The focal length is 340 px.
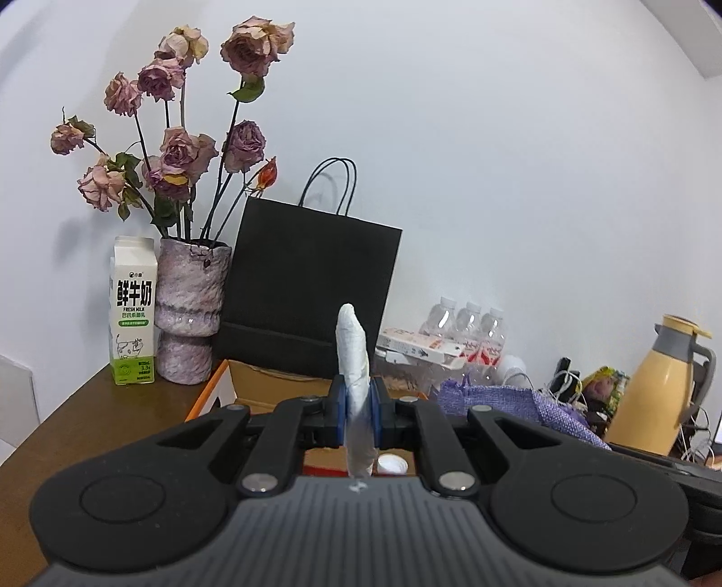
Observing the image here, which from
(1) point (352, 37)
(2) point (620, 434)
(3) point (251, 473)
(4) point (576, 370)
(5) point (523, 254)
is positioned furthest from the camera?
(4) point (576, 370)

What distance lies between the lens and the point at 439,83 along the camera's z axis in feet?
1.941

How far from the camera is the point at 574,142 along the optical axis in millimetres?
666

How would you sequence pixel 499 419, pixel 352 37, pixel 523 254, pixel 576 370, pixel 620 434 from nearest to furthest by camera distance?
pixel 499 419
pixel 620 434
pixel 352 37
pixel 523 254
pixel 576 370

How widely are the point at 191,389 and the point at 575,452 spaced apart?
0.569m

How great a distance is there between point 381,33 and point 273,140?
33.9 centimetres

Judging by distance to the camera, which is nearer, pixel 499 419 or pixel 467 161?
pixel 499 419

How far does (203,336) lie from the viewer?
502 millimetres

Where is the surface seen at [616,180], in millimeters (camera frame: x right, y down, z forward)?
(735, -343, 708)

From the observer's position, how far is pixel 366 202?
62.0cm

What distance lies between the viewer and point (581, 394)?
722mm

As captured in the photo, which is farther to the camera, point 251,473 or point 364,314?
point 364,314

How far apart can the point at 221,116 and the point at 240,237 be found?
0.272 metres

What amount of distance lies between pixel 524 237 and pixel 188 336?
2.331ft

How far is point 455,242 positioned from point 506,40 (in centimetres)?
55.8

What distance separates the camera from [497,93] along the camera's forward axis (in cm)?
61.4

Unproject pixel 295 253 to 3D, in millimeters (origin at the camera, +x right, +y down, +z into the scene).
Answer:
(-97, -72, 511)

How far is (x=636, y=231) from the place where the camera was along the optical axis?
2.477 feet

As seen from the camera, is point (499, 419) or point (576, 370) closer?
point (499, 419)

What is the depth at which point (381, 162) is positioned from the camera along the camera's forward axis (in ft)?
1.999

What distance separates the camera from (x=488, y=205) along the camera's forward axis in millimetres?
661

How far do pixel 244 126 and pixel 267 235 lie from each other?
0.171 meters

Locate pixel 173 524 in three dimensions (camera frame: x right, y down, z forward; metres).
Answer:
(-0.031, 0.038, 0.041)
